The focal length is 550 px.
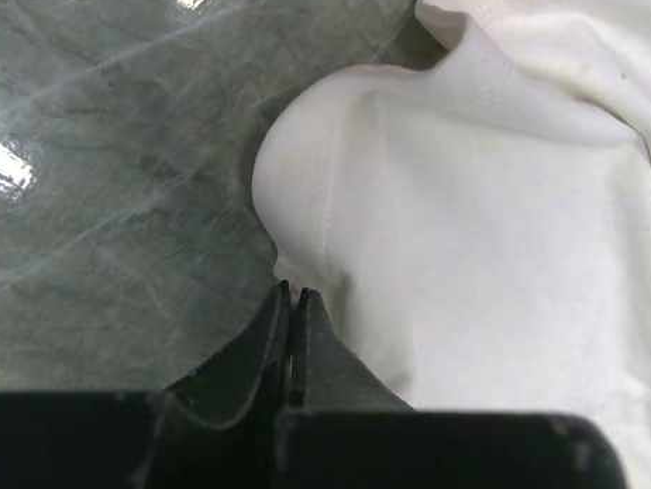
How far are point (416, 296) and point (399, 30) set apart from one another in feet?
0.28

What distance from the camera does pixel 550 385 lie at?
22.7 cm

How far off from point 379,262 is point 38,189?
9.9 cm

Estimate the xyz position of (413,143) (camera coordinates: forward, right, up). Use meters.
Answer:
(0.165, 0.026, 0.030)

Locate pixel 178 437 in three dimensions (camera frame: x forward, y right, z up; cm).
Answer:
(4.1, -1.1, -1.4)

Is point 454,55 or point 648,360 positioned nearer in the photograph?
point 454,55

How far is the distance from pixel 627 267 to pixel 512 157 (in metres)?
0.07

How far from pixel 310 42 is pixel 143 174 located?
2.22 inches

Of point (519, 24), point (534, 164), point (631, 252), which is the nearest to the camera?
point (519, 24)

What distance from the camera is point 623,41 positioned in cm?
16.8

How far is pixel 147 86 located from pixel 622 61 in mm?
141

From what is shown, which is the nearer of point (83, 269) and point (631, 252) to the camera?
point (83, 269)

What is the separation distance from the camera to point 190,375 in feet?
0.29

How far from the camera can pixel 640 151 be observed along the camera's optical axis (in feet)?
0.60

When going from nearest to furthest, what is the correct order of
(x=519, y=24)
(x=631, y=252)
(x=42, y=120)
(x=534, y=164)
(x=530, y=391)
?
(x=42, y=120)
(x=519, y=24)
(x=534, y=164)
(x=631, y=252)
(x=530, y=391)

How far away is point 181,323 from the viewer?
0.16 metres

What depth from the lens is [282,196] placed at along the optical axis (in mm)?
154

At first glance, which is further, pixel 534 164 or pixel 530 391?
pixel 530 391

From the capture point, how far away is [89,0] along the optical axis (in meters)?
0.12

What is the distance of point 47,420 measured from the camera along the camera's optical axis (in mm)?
33

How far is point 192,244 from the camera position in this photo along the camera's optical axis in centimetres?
15.6

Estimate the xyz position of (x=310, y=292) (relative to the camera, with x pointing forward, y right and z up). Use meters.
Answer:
(0.140, -0.004, -0.012)

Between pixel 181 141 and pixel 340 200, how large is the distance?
0.157 ft
